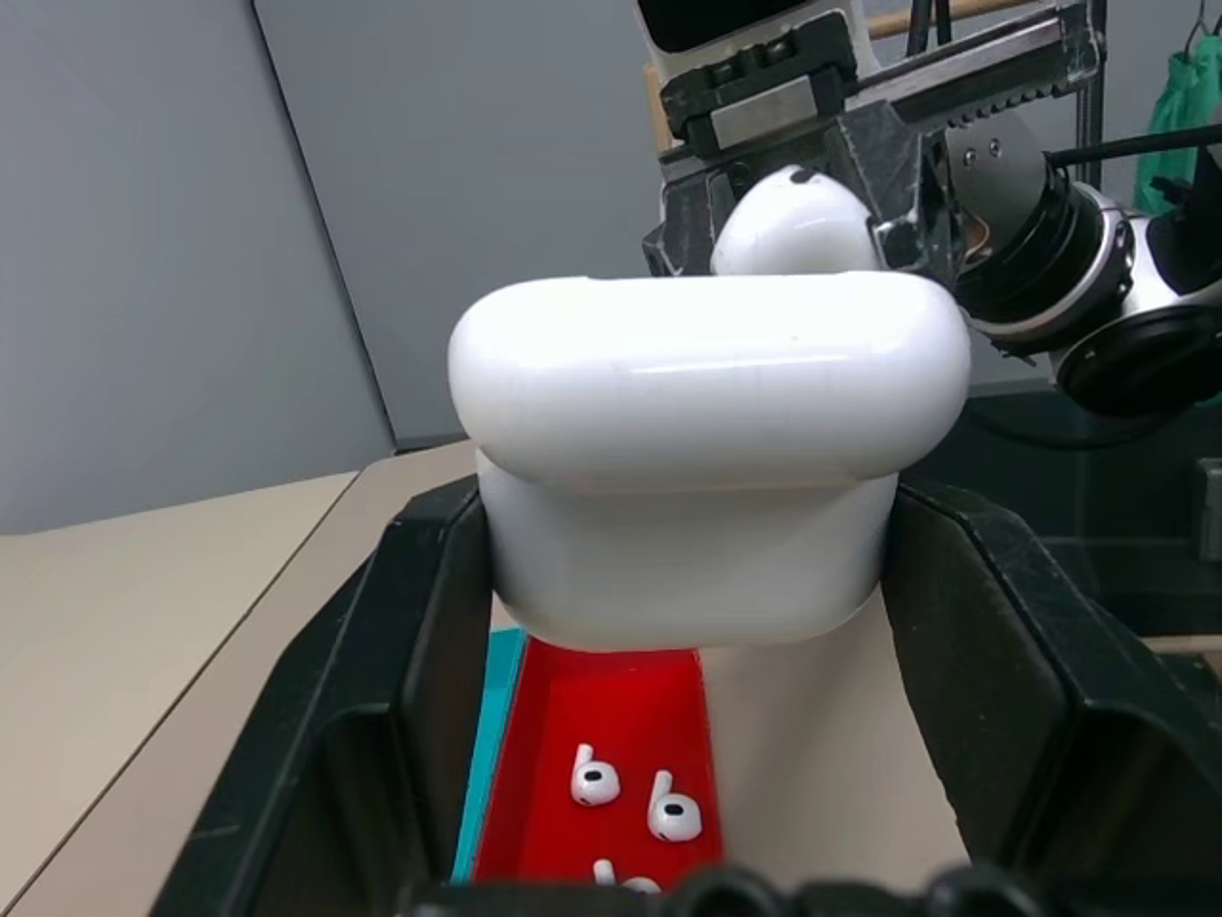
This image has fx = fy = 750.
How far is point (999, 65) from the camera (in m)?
0.136
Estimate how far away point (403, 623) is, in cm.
6.6
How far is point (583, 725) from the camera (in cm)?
30.0
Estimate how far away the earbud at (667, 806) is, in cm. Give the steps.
Real size: about 1.6 cm
Endpoints: (650, 806), (697, 806)
Size in pixels = 697 - 650 = 47 px
Depth = focal length * real size / size in pixels = 750 * 1.6 / 47 = 25.5 cm
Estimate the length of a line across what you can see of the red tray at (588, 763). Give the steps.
Real size: about 7.5 cm
Endpoints: (500, 761), (710, 767)
Size in pixels = sqrt((710 - 500)^2 + (767 - 761)^2) = 210 px
